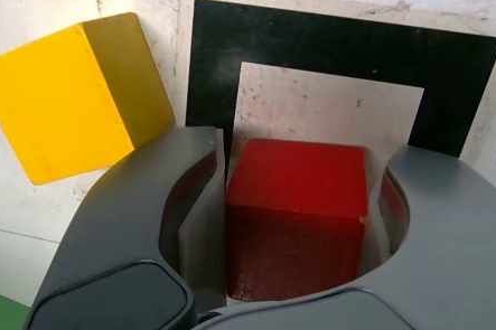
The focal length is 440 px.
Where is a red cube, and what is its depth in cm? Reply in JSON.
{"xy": [306, 219], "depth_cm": 11.4}
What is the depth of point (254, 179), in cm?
12.8
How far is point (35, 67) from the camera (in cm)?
12.2
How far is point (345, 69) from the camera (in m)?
0.145
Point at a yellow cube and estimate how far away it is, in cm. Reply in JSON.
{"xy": [76, 97], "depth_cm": 12.4}
